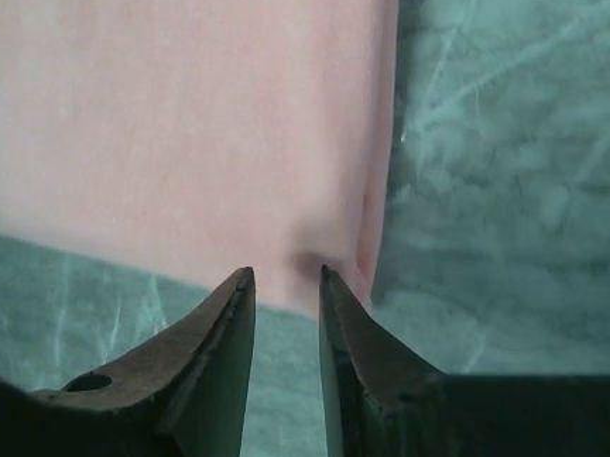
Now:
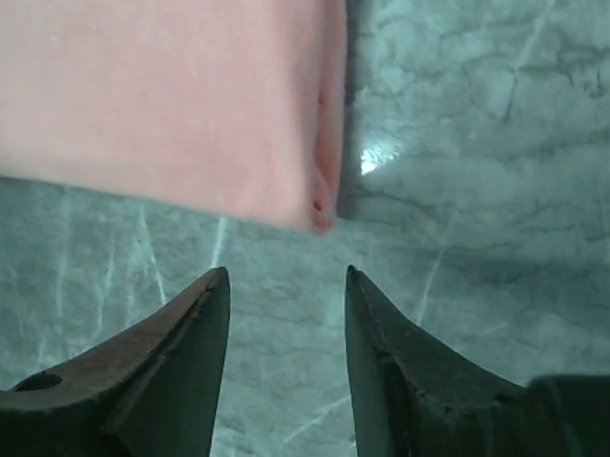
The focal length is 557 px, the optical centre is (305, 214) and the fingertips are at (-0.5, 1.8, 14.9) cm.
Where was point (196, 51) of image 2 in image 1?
[228, 141]
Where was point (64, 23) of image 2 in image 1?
[74, 95]
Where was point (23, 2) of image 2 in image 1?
[26, 67]
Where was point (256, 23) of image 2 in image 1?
[298, 122]
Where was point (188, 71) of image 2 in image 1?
[218, 160]
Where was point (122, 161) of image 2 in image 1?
[138, 238]
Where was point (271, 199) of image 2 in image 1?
[308, 294]
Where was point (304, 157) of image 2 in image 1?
[344, 258]
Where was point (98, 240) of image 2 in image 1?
[102, 298]
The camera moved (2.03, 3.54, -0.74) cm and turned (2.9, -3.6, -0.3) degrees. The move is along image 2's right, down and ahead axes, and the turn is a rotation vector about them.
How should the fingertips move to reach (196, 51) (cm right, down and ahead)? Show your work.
Match in image 1: (228, 141)
Lens distortion: small
Without the rotation = (228, 141) rotated by (-2.9, 3.6, 0.3) degrees = (264, 170)
Shift in y = 170 − 51 = 119 px
Pixels from centre = 170 − 214 = -44 px
Depth = (focal length × move down − pixels from centre × move ahead) / shift = (557 × 3.54 − (-44) × (-0.74)) / 119 = (1971.78 − 32.56) / 119 = 1939.22 / 119 = 16.3 cm
Right of the camera = (x − centre x) × depth / focal length = (196 − 305) × 16.3 / 557 = -3.2 cm
Down from the camera = (y − centre y) × depth / focal length = (51 − 214) × 16.3 / 557 = -4.8 cm
From the fingertips = (right, down, depth) − fingertips = (-3.2, -4.8, 16.3) − (-0.5, 1.8, 14.9) = (-2.7, -6.6, 1.4) cm
Between the fingers? no
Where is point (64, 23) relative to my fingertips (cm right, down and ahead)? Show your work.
Match in image 1: (74, 95)
Lens distortion: small
Without the rotation = (74, 95) rotated by (-2.9, 3.6, 0.3) degrees = (116, 126)
Shift in y = 126 − 23 = 103 px
Pixels from centre = 126 − 214 = -88 px
Depth = (focal length × move down − pixels from centre × move ahead) / shift = (557 × 3.54 − (-88) × (-0.74)) / 103 = (1971.78 − 65.12) / 103 = 1906.66 / 103 = 18.5 cm
Right of the camera = (x − centre x) × depth / focal length = (64 − 305) × 18.5 / 557 = -8.0 cm
Down from the camera = (y − centre y) × depth / focal length = (23 − 214) × 18.5 / 557 = -6.3 cm
From the fingertips = (right, down, depth) − fingertips = (-8.0, -6.3, 18.5) − (-0.5, 1.8, 14.9) = (-7.5, -8.1, 3.6) cm
Between the fingers? no
